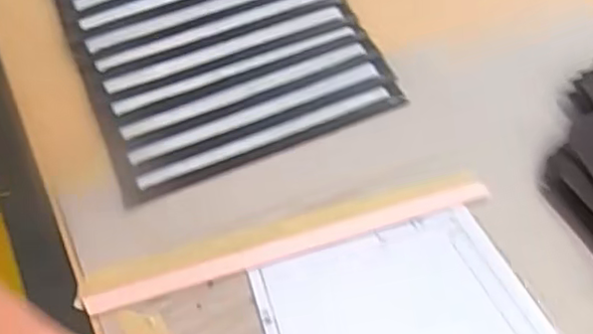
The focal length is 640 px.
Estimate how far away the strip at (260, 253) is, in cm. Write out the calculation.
Opposite edges: (78, 299), (477, 181)
Actual size: about 21.6 cm
Size in the image = sqrt((477 - 78)^2 + (299 - 181)^2) = 416 px
Depth = focal length * actual size / size in the image = 640 * 21.6 / 416 = 33.2 cm
